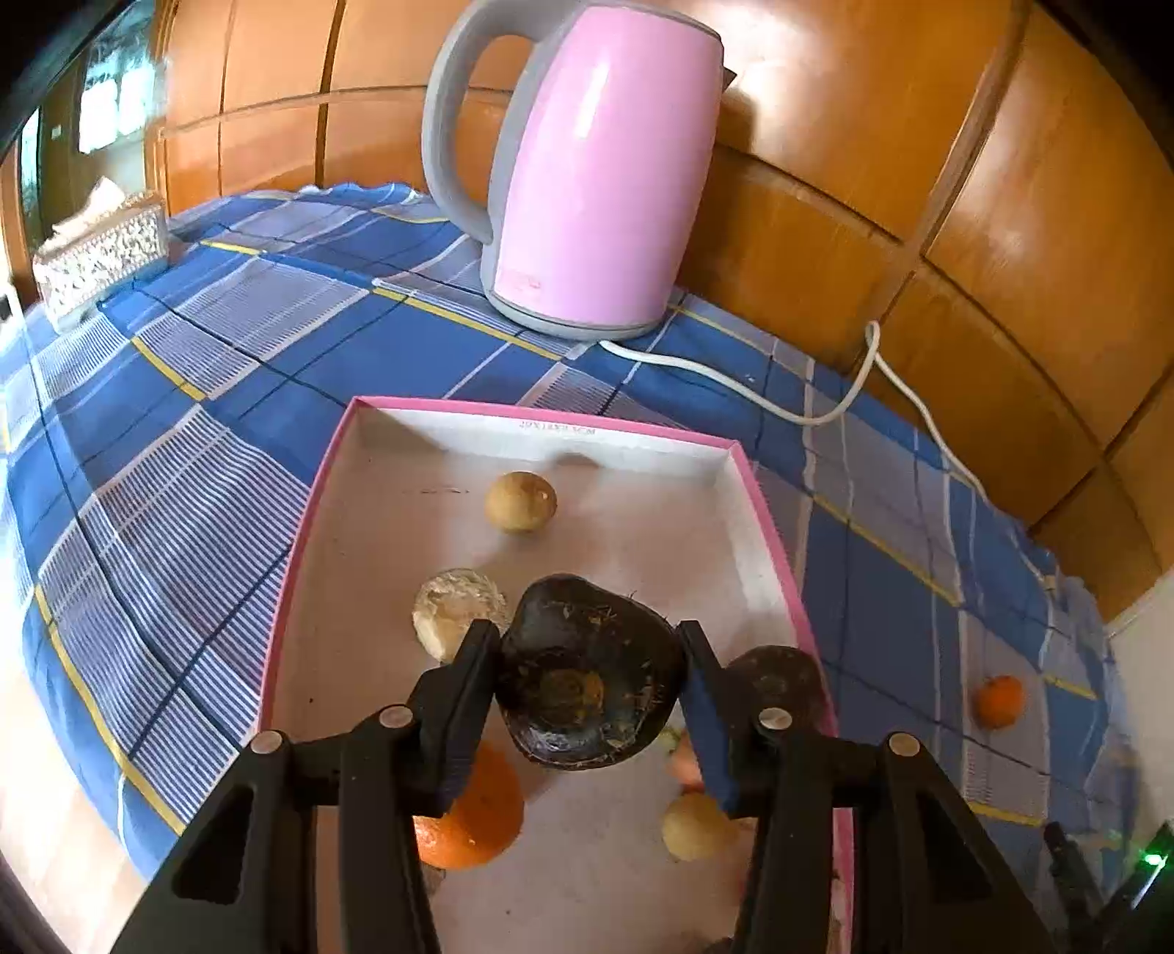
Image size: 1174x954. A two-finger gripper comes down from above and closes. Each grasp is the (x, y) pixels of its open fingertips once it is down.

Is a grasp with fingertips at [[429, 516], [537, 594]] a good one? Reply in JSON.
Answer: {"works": false, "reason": "misses"}

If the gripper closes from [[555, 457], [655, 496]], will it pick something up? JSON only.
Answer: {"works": false, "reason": "misses"}

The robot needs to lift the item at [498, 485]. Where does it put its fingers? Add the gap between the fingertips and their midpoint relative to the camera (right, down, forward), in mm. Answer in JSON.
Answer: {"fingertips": [[470, 481], [572, 555]], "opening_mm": 55, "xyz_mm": [-27, 2, 187]}

